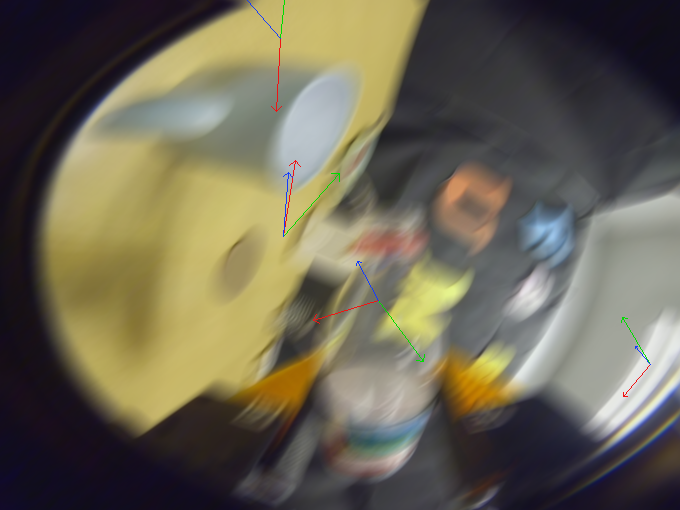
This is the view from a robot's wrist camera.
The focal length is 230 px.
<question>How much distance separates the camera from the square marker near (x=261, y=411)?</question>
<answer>2.5 inches</answer>
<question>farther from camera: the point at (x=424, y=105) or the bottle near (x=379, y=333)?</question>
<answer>the point at (x=424, y=105)</answer>
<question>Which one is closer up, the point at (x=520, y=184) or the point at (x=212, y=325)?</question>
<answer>the point at (x=212, y=325)</answer>
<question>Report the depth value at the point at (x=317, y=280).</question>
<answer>33.2 inches</answer>
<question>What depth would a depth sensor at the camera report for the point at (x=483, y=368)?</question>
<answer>36.1 inches</answer>
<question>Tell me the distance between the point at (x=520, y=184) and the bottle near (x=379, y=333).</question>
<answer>47.2 inches</answer>
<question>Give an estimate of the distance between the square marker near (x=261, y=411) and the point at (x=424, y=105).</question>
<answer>45.8 inches</answer>
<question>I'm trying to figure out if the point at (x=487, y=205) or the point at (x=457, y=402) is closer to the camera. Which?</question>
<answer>the point at (x=457, y=402)</answer>
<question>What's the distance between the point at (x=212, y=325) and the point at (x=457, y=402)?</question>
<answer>14.2 inches</answer>
